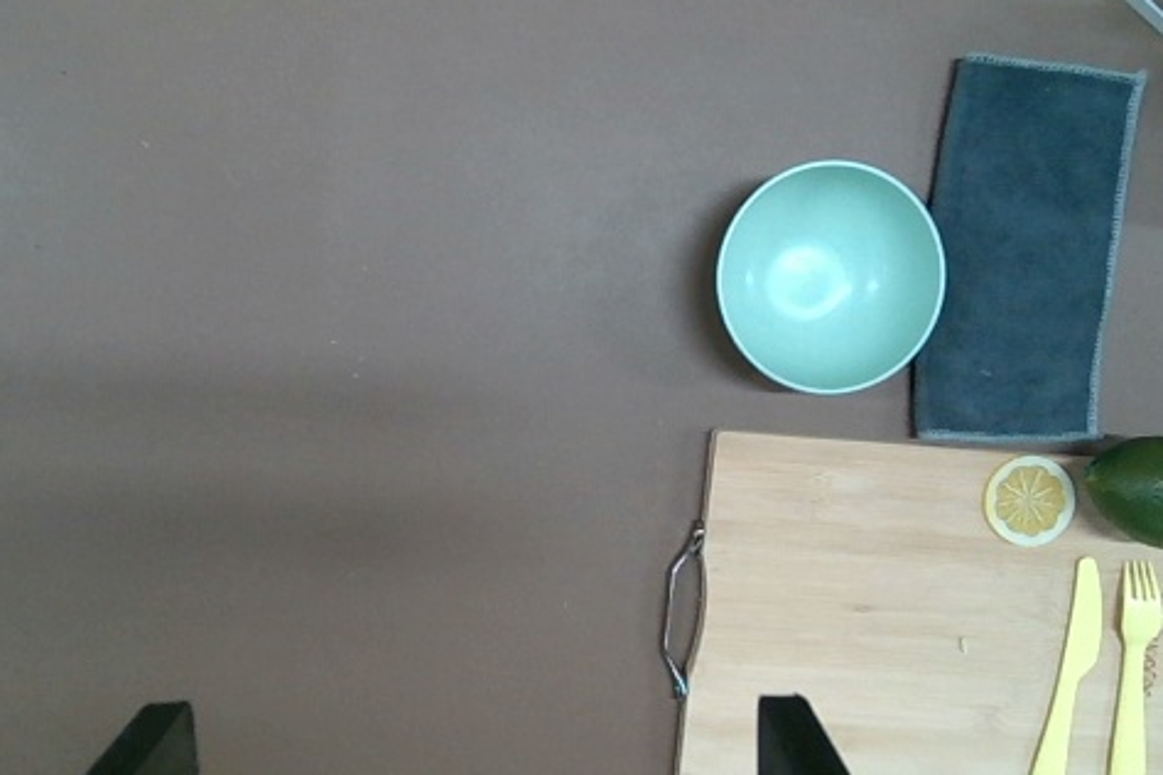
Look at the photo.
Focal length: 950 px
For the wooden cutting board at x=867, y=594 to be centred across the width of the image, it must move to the left.
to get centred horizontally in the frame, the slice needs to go left.
